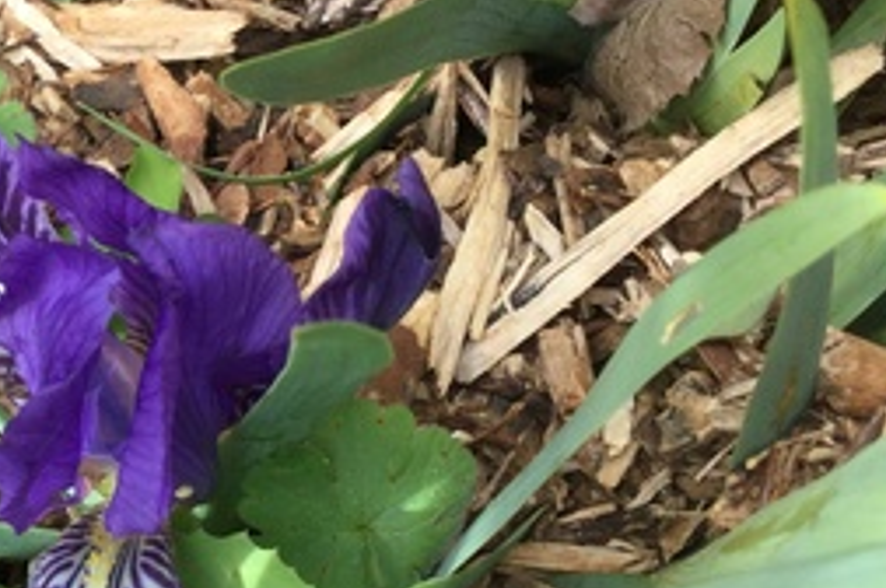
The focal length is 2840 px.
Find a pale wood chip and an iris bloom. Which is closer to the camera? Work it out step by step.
Pale wood chip: at (653, 215), depth ≈ 36.2 cm
Iris bloom: at (85, 425), depth ≈ 32.2 cm
Compare the depths: 32.2 < 36.2
Closer to the camera: iris bloom
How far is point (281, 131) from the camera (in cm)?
39.0
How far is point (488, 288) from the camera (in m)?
0.37
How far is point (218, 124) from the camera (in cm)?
39.5
